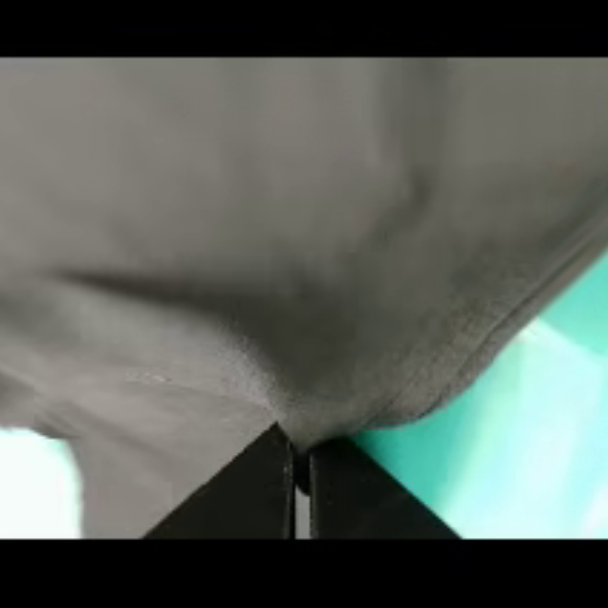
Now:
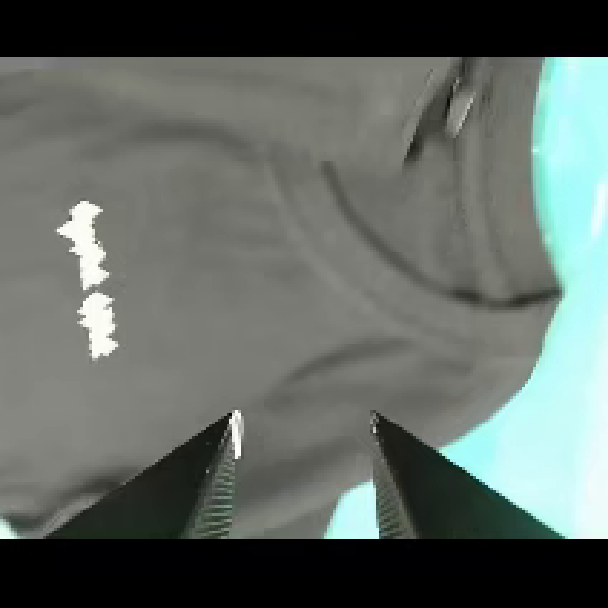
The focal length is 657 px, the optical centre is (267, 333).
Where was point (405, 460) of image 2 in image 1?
on the gripper
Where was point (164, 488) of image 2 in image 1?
on the gripper
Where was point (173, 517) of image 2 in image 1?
on the gripper
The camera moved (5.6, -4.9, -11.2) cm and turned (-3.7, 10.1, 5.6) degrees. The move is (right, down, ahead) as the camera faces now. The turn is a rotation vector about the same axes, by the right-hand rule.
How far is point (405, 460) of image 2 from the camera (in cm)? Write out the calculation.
Same point in image 1: it moves with the camera, so can't triangulate
Estimated depth ≈ 14.0 cm
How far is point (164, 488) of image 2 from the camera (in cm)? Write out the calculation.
Same point in image 1: it moves with the camera, so can't triangulate
Estimated depth ≈ 12.1 cm
